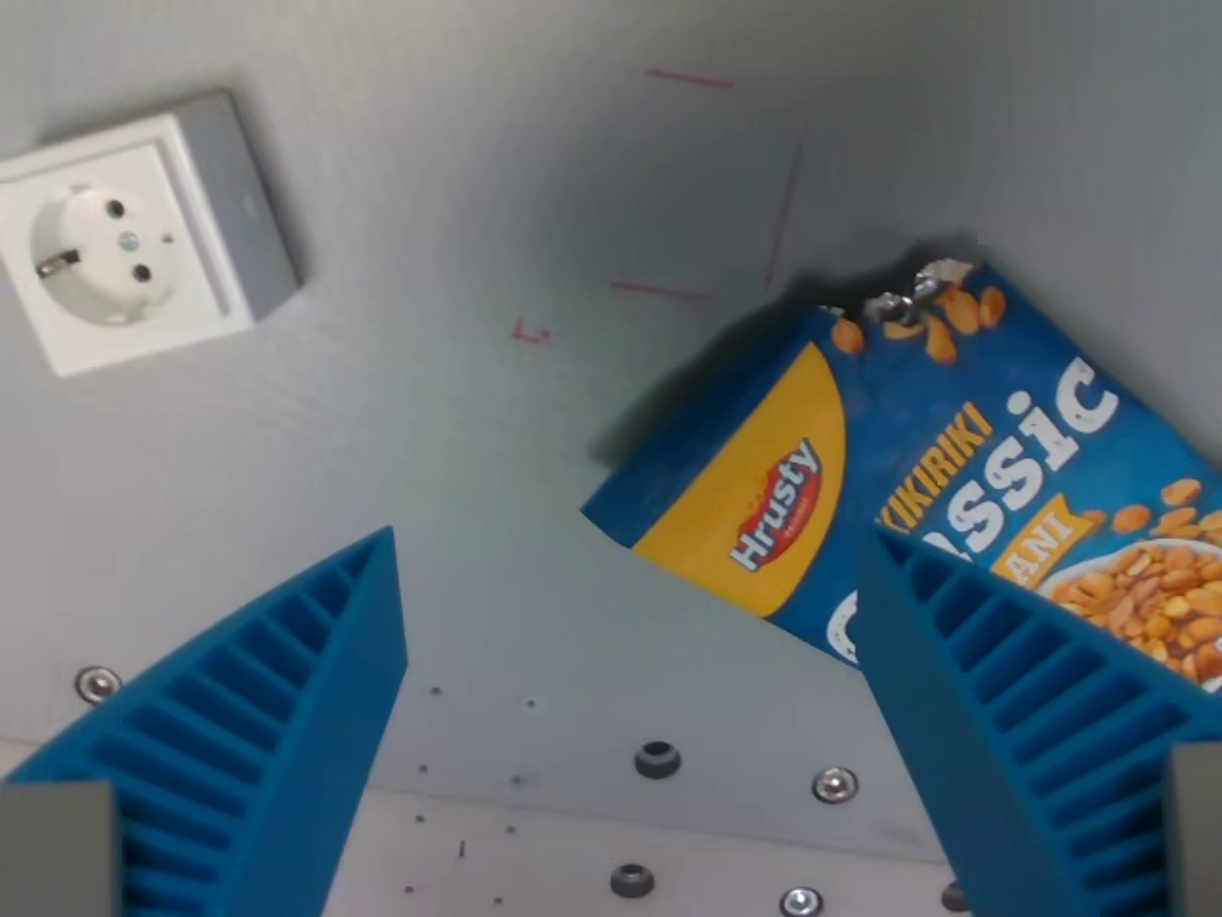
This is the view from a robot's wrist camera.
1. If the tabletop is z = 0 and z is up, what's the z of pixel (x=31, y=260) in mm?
Measured up from the tabletop, pixel (x=31, y=260) is at 49 mm.
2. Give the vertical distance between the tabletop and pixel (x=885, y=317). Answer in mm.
Measured up from the tabletop, pixel (x=885, y=317) is at 24 mm.
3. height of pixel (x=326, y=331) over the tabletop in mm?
Relative to the tabletop, the height of pixel (x=326, y=331) is 0 mm.
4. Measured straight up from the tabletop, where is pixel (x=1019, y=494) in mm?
Pixel (x=1019, y=494) is 34 mm above the tabletop.
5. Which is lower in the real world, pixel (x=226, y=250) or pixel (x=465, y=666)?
The one that's lower is pixel (x=465, y=666).
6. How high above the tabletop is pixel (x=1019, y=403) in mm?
Measured up from the tabletop, pixel (x=1019, y=403) is at 36 mm.
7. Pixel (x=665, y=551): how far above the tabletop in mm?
Pixel (x=665, y=551) is 36 mm above the tabletop.
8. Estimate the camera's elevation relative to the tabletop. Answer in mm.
The lens's height over the tabletop is 362 mm.
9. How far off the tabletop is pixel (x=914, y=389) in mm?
Measured up from the tabletop, pixel (x=914, y=389) is at 33 mm.
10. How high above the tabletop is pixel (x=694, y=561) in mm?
Relative to the tabletop, the height of pixel (x=694, y=561) is 35 mm.
